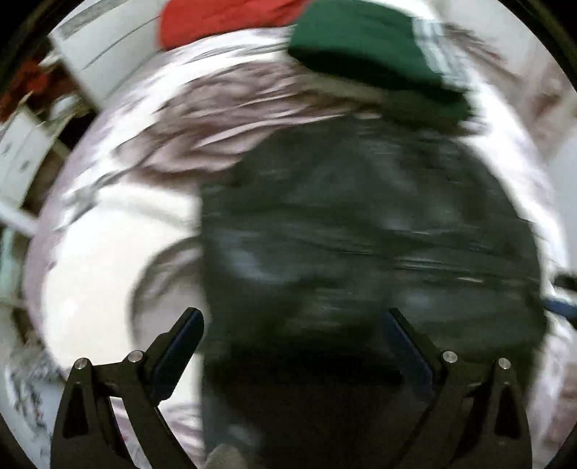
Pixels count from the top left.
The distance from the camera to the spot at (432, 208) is 23.3 cm.
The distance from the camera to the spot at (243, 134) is 32.5 cm.
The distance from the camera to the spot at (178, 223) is 27.2 cm.
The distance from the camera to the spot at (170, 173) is 30.9 cm.
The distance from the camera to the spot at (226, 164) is 30.2 cm.
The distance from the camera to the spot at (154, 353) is 6.9 cm.
